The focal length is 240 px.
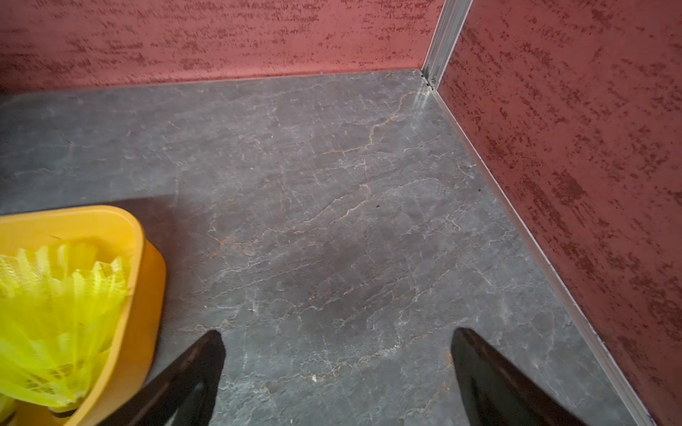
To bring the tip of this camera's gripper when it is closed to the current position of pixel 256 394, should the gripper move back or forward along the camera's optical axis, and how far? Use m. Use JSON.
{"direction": "forward", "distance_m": 0.109}

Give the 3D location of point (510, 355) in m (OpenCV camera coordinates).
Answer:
(0.168, 0.132, 0.231)

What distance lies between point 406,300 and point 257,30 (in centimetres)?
45.9

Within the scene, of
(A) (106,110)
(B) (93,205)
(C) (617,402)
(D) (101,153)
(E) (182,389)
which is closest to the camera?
(E) (182,389)

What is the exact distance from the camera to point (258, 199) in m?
0.304

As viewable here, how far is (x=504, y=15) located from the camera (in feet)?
1.170

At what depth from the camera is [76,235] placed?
0.735 ft

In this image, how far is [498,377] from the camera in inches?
2.75

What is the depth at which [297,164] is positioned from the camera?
0.337 m

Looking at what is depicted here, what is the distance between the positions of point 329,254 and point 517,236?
23.4 cm

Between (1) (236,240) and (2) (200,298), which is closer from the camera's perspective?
(2) (200,298)

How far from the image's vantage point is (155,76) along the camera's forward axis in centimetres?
43.3

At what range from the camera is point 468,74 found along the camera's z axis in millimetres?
439

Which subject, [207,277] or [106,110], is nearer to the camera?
[207,277]

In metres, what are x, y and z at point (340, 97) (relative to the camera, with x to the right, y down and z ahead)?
(0.006, -0.181, 0.419)

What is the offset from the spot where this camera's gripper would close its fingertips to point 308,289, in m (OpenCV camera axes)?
(-0.030, 0.028, 0.156)

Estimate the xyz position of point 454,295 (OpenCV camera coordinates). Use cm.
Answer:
(12.7, 8.7, 25.7)

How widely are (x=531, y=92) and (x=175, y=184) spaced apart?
494 millimetres

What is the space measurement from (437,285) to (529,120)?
0.873ft

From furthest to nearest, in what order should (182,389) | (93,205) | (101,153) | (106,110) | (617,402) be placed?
(106,110) > (101,153) > (93,205) > (617,402) > (182,389)

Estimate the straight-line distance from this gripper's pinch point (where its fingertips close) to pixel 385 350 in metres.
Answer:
0.158

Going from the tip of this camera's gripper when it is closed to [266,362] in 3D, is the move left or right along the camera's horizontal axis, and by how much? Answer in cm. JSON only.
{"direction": "left", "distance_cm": 6.4}

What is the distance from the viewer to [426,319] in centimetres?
24.3

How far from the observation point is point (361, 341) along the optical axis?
229 mm

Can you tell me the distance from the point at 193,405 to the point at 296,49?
500 millimetres

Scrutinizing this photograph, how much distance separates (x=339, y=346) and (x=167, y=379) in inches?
7.14
